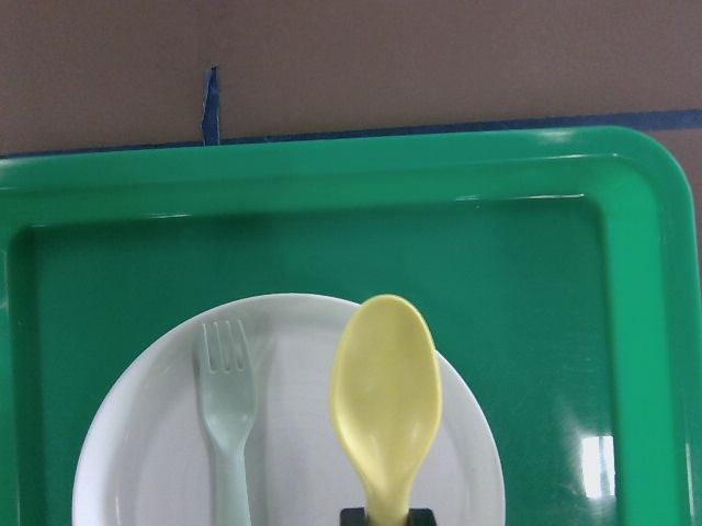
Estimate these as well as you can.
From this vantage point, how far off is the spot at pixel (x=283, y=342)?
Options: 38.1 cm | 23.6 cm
23.6 cm

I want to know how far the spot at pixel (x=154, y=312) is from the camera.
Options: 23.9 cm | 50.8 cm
23.9 cm

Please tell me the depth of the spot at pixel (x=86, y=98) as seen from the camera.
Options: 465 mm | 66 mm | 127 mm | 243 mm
243 mm

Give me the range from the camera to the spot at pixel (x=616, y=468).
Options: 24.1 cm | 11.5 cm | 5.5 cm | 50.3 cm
24.1 cm

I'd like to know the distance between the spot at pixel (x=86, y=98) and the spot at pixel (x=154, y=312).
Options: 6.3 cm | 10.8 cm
10.8 cm

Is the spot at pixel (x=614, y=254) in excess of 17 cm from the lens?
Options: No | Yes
Yes

